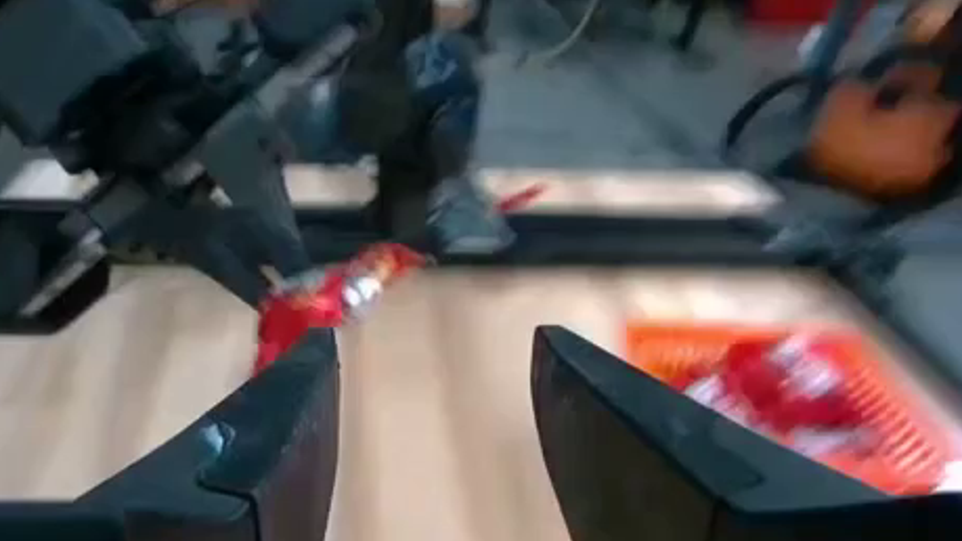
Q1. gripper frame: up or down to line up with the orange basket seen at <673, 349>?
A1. down

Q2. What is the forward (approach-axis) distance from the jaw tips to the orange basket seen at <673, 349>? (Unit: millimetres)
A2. 276 millimetres

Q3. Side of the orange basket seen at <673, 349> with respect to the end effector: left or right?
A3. right

